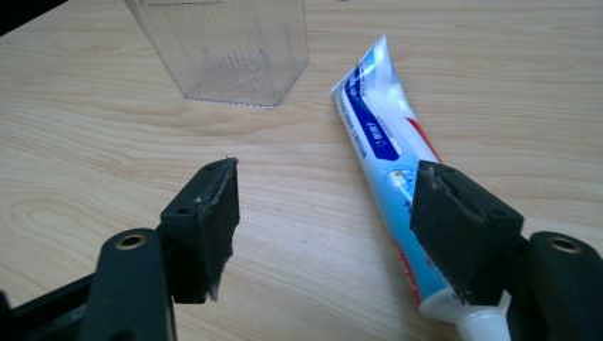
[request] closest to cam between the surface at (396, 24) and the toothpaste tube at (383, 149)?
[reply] The toothpaste tube at (383, 149) is the nearer one.
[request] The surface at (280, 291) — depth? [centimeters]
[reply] Somewhere near 15.3 centimeters.
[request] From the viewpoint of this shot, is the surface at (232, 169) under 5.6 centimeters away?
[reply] No
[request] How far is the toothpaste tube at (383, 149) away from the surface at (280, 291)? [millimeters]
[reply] Looks like 88 millimeters.
